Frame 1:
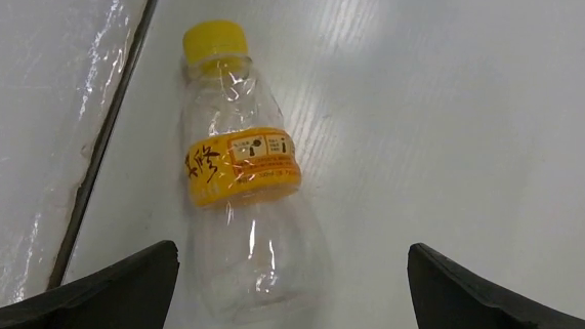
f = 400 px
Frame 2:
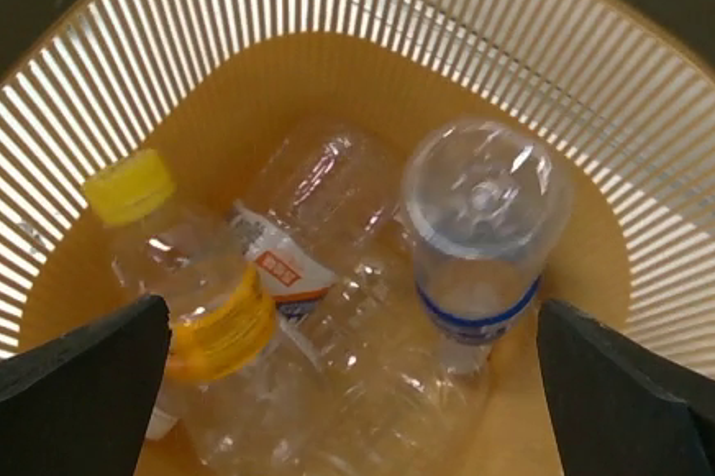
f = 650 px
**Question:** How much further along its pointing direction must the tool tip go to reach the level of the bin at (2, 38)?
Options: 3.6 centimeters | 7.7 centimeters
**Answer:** 7.7 centimeters

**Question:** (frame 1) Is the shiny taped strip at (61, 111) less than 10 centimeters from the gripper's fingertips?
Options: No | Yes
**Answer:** No

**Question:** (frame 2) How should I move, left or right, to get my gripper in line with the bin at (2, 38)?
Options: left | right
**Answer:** left

